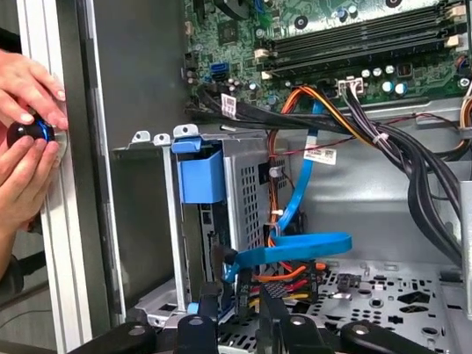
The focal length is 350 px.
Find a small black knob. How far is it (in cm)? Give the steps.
Position in the image: (29, 134)
Endpoints: (7, 132), (52, 126)
Size in the image = √((52 − 7)² + (132 − 126)²) = 45 px
Physical size ≈ 5.6 cm
Distance = focal length × physical size / size in the image = 350 × 5.6 / 45 = 43.6 cm
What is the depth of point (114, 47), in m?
0.245
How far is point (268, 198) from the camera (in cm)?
27.4
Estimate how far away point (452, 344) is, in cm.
19.3
